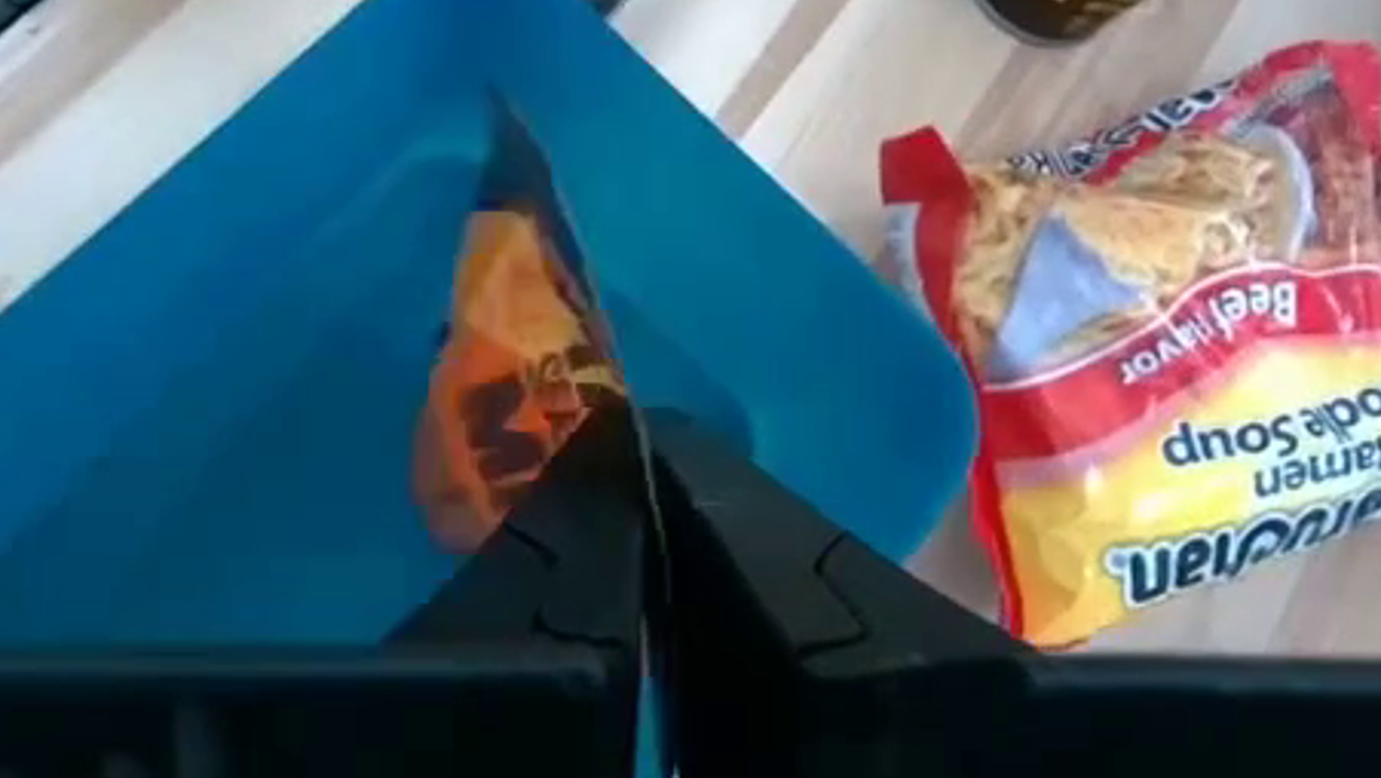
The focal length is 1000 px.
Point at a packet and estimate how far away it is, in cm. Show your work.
Pixel: (1158, 271)
Endpoints: (1121, 127), (1267, 556)
Size in pixels = √((1267 - 1121)² + (556 - 127)²) = 453 px
True size ≈ 10.3 cm
Depth = focal length · true size / size in pixels = 1000 · 10.3 / 453 = 22.7 cm
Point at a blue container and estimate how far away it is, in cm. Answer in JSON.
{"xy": [127, 485], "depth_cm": 19.9}
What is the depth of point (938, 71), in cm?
26.3
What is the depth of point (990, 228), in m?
0.209
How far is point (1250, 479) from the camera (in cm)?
20.2
